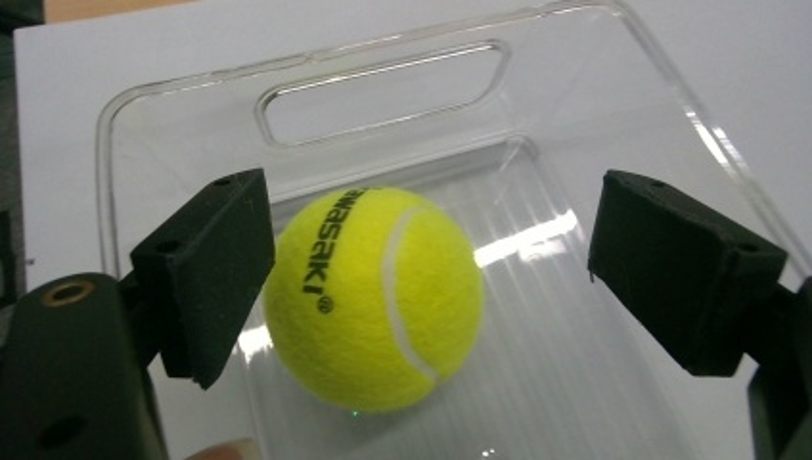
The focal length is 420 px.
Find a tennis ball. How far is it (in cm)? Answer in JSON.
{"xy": [374, 296], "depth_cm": 10.8}
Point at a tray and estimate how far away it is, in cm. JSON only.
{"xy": [383, 91], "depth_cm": 20.6}
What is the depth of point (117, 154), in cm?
10.3
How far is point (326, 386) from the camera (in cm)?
11.4
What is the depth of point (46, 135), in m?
0.186
